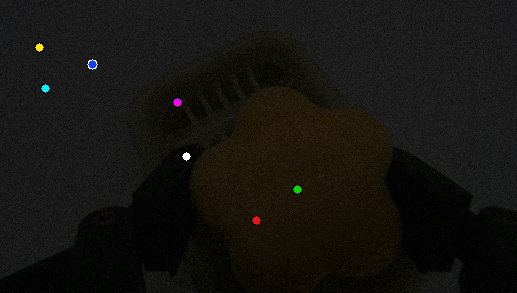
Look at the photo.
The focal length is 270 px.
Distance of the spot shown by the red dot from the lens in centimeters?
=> Roughly 6.6 cm
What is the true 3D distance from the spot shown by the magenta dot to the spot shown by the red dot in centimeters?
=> Roughly 7.8 cm
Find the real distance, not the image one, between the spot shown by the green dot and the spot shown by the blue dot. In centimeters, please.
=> Roughly 15.3 cm
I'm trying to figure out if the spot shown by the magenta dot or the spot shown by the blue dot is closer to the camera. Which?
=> The spot shown by the magenta dot
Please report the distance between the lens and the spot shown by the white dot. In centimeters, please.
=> Roughly 8.6 cm
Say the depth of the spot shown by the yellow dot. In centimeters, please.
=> Roughly 16.0 cm
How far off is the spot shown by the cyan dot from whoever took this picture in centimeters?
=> Roughly 15.2 cm
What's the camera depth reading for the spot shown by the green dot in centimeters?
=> Roughly 6.6 cm
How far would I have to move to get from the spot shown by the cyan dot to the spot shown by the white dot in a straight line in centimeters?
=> Roughly 12.4 cm
